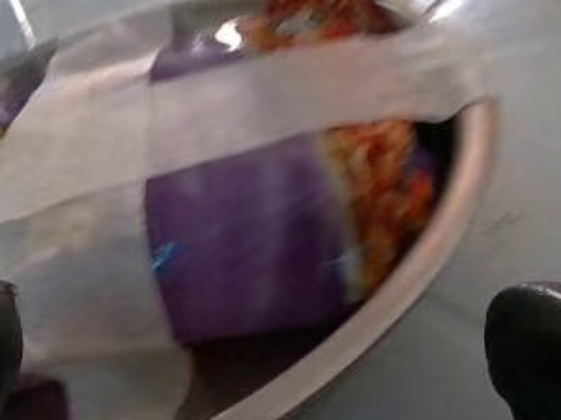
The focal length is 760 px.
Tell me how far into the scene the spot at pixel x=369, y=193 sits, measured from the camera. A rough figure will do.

Roughly 12cm.

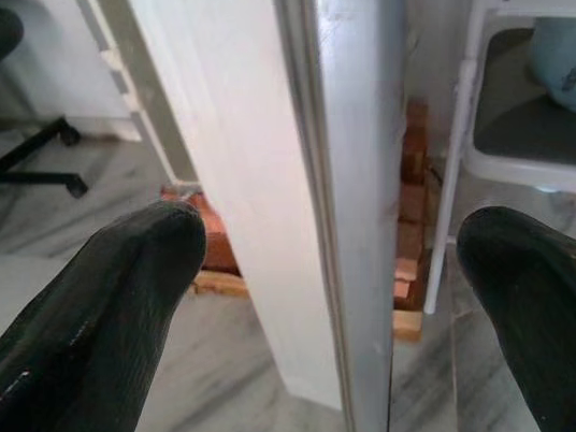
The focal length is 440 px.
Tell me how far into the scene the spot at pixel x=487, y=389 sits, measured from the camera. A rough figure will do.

Roughly 78cm.

